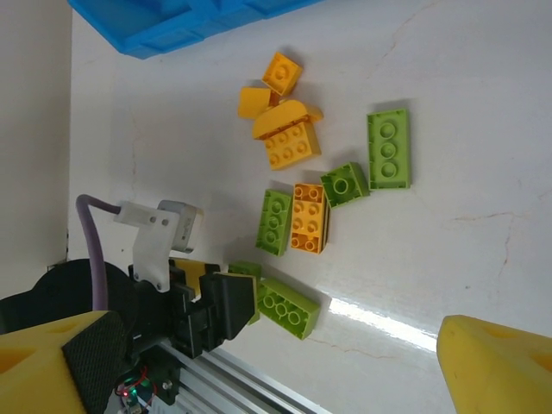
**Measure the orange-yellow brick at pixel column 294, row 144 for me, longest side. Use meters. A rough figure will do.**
0.05 m.

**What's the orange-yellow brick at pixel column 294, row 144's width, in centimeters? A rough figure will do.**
3 cm.

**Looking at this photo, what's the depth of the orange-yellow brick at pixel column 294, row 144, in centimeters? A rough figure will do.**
31 cm.

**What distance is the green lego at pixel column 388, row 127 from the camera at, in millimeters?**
276 mm.

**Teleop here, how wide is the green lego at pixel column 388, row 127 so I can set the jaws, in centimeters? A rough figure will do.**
3 cm.

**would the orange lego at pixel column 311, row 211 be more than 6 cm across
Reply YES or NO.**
NO.

